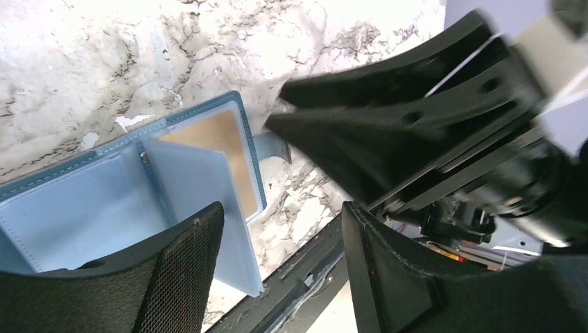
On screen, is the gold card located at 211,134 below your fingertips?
No
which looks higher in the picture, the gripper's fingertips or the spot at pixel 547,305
The gripper's fingertips
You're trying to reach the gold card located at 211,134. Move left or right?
Left
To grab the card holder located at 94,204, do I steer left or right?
Left
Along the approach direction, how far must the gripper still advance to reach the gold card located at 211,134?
6.0 cm
